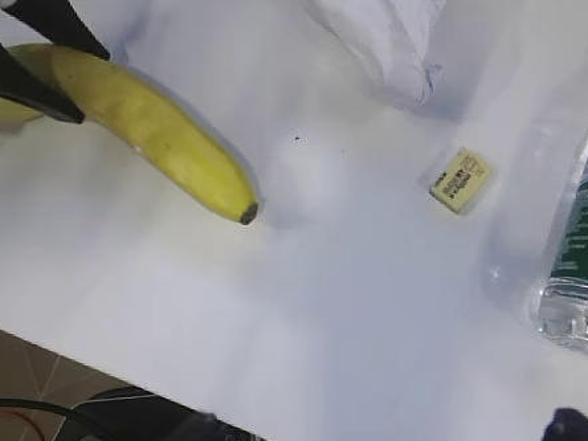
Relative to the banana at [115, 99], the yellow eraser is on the right in the image.
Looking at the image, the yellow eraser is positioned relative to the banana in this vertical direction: down.
